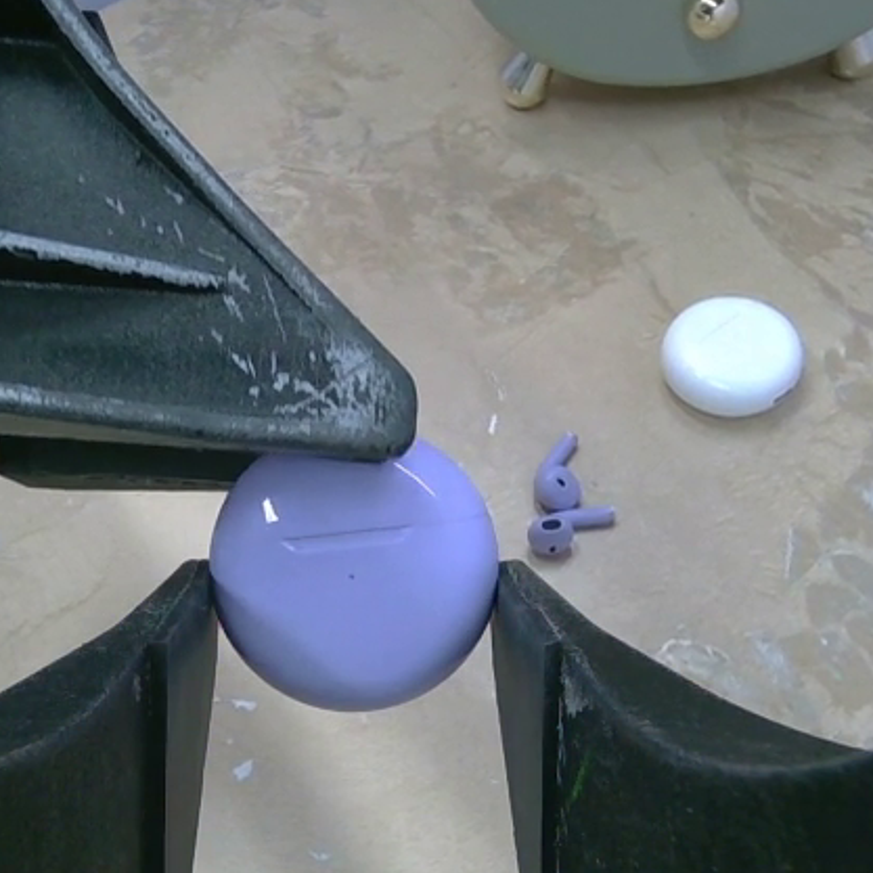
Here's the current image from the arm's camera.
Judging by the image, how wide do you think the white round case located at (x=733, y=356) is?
Around 2.0 in across.
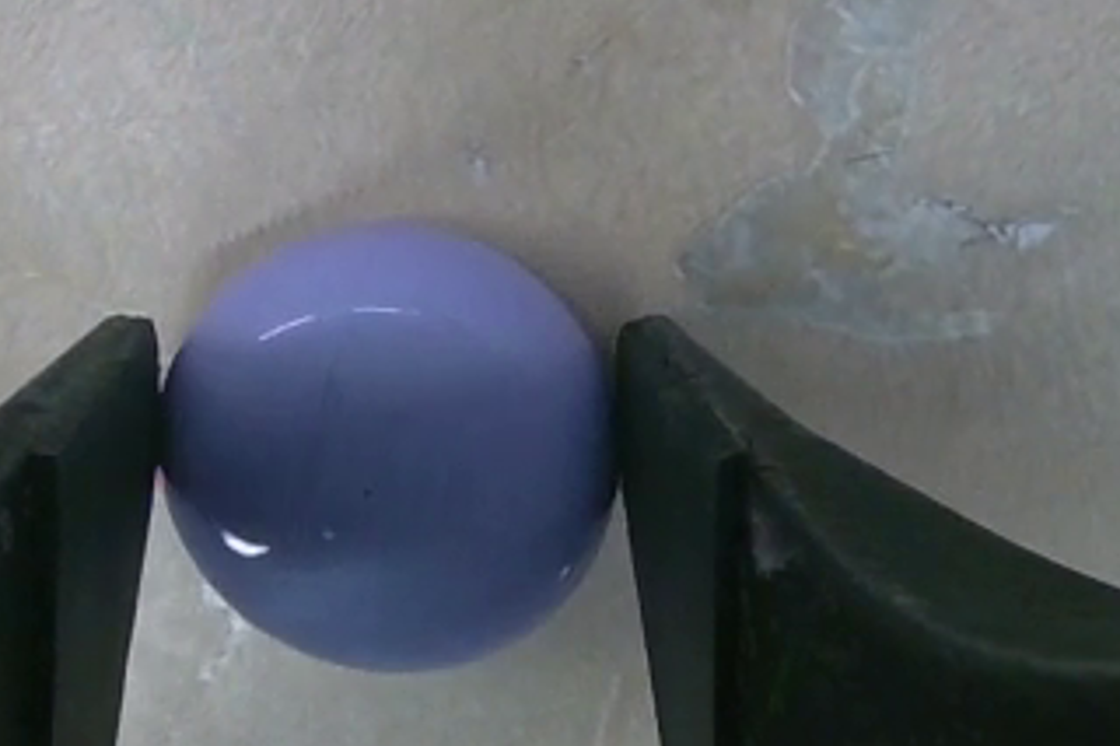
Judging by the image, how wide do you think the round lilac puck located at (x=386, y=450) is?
Around 1.8 in across.
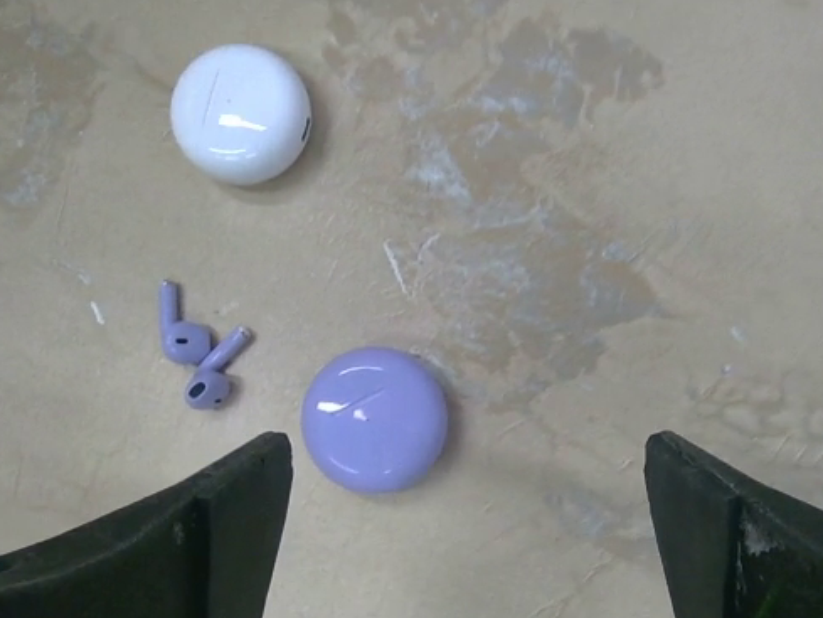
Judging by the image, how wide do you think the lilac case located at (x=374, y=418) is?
Around 1.9 in across.
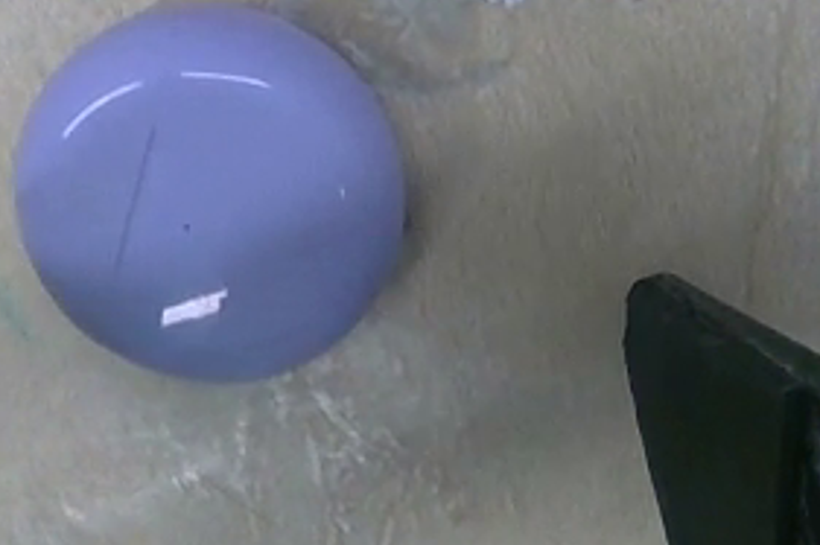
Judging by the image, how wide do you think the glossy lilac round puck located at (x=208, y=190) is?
Around 1.9 in across.
